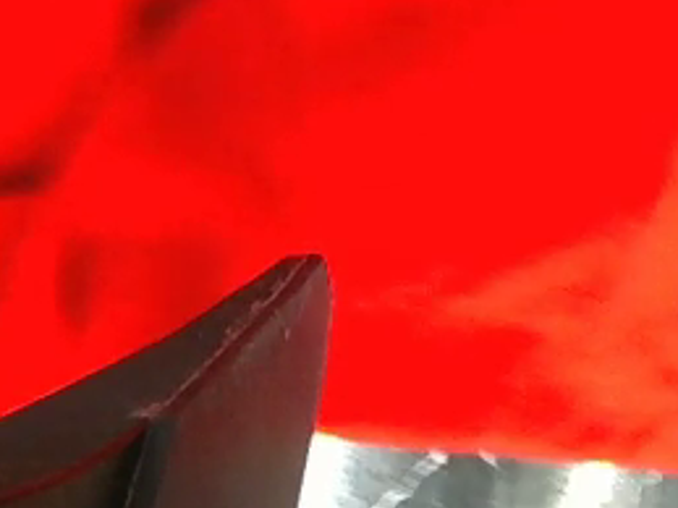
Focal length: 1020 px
Q1. Depth reading at the point at column 477, row 205?
a) 16.0 centimeters b) 24.6 centimeters c) 37.6 centimeters d) 10.5 centimeters
A1. a)

Q2. How far does the camera sit from the point at column 522, row 420?
a) 28.0 centimeters b) 19.4 centimeters
A2. b)

Q3. How much more depth does the point at column 344, row 435 have than the point at column 561, row 85?
a) 6.9 centimeters b) 2.5 centimeters c) 11.6 centimeters d) 4.1 centimeters
A3. d)

